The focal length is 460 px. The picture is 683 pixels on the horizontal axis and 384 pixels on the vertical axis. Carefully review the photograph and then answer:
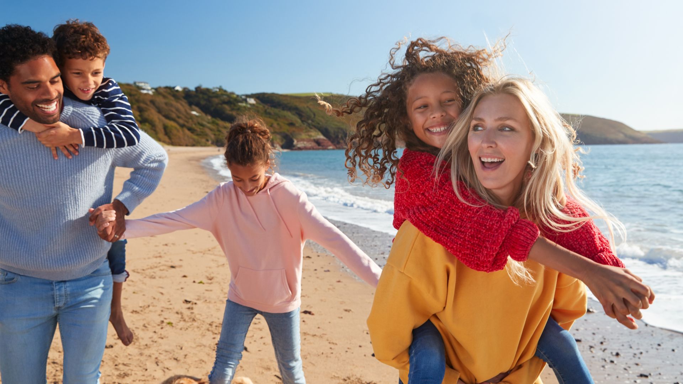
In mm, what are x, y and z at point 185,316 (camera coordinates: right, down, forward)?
(-1742, 1394, 5172)

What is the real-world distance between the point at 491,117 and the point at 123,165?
83.3 inches

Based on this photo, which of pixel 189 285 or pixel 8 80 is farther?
pixel 189 285

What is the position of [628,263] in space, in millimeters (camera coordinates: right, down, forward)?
(4832, 1207, 7816)

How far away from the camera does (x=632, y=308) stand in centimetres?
146

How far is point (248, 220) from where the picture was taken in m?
2.98

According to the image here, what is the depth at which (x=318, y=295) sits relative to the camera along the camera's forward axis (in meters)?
6.11

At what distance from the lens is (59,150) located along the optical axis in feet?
7.89

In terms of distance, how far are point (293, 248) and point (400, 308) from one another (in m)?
1.28

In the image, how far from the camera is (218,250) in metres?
8.03

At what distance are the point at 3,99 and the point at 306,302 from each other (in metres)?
4.19

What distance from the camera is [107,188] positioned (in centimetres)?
271

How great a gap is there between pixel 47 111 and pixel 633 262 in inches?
341

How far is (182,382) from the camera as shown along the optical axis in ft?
10.6

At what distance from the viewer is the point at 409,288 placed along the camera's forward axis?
1867mm

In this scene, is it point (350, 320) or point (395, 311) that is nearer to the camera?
point (395, 311)

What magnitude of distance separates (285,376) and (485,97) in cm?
215

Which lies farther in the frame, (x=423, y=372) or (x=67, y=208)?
(x=67, y=208)

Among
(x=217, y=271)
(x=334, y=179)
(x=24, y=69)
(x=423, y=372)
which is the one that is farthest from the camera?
(x=334, y=179)

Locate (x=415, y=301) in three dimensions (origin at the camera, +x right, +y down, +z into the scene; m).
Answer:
(0.30, 0.45, 1.88)

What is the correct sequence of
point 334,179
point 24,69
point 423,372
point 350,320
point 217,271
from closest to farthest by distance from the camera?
point 423,372 → point 24,69 → point 350,320 → point 217,271 → point 334,179

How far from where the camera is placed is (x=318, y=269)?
7309 mm

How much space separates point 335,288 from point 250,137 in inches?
156
